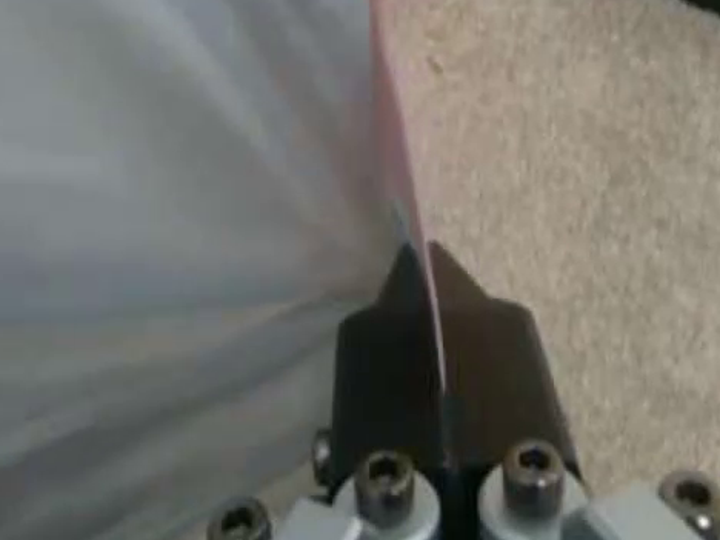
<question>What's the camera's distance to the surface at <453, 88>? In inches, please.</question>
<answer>Maybe 21.8 in.</answer>
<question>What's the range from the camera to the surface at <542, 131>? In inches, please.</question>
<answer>It's about 21.4 in away.</answer>
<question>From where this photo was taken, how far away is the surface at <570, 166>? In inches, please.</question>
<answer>About 20.9 in.</answer>
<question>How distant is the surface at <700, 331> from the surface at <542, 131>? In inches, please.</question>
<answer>I get 6.0 in.</answer>
